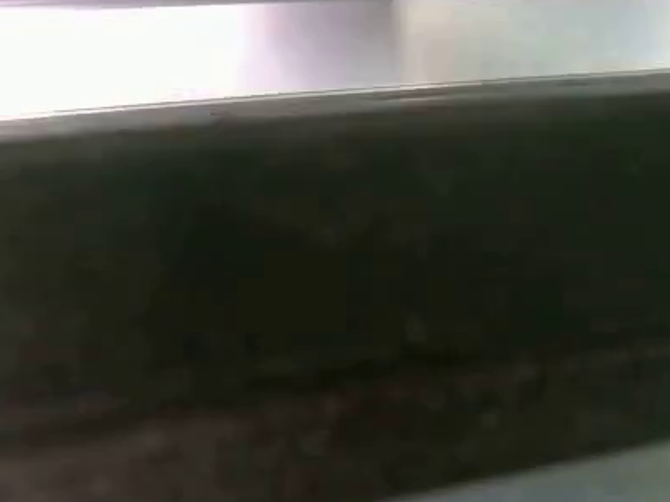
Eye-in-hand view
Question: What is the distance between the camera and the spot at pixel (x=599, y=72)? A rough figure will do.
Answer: The range from the camera to the spot at pixel (x=599, y=72) is 0.23 metres.

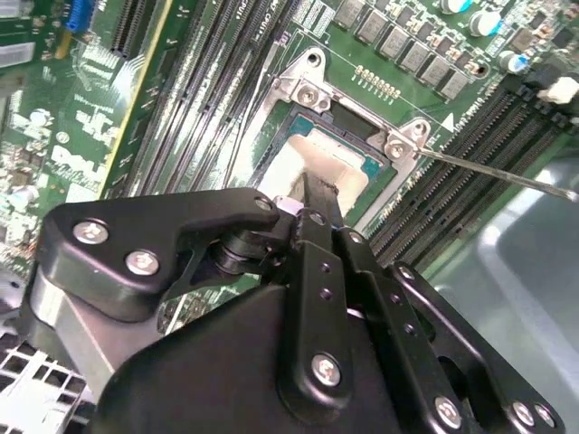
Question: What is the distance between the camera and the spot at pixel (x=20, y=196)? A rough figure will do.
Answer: The range from the camera to the spot at pixel (x=20, y=196) is 0.17 metres.

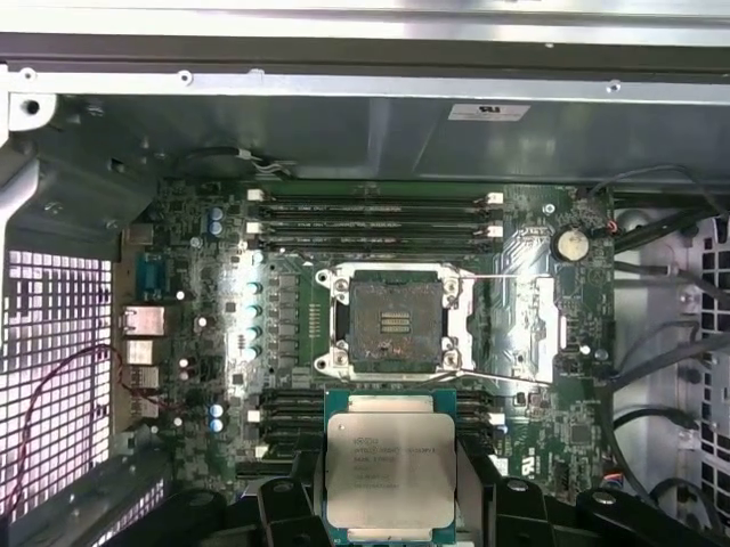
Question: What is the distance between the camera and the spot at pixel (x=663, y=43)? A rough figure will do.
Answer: The range from the camera to the spot at pixel (x=663, y=43) is 0.14 metres.

